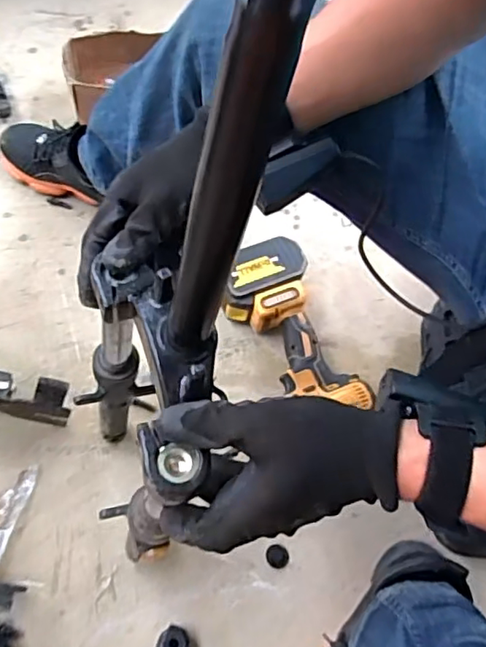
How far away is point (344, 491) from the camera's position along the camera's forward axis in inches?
13.04

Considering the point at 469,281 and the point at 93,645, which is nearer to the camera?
the point at 469,281

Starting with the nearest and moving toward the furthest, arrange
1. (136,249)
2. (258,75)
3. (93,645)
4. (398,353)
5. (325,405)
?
(258,75) → (325,405) → (136,249) → (93,645) → (398,353)

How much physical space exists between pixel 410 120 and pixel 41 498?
557mm

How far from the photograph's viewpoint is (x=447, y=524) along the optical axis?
0.316m

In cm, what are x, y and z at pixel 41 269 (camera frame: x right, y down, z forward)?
(-29.2, -8.0, 80.1)

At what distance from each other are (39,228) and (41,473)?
1.185 feet

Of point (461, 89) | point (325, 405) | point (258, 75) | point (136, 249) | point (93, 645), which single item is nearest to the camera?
point (258, 75)

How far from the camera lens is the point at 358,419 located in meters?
0.330

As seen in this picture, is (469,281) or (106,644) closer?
(469,281)

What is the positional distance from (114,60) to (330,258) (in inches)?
20.22

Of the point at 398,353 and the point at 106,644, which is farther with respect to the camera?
the point at 398,353

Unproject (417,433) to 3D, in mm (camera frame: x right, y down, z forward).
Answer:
(94, 58, 323)

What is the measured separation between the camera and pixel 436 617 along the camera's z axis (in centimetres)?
47.5

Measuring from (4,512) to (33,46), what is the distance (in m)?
0.832

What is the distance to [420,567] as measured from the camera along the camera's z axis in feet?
1.912

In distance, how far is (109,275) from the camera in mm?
394

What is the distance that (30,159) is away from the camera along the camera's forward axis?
0.803 m

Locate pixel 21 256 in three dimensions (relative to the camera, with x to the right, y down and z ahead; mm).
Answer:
(-326, -100, 807)

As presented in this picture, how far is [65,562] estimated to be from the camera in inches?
25.21

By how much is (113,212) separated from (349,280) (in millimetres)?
497

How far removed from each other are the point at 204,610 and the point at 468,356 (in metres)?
0.390

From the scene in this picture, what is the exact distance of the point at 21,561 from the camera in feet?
2.077
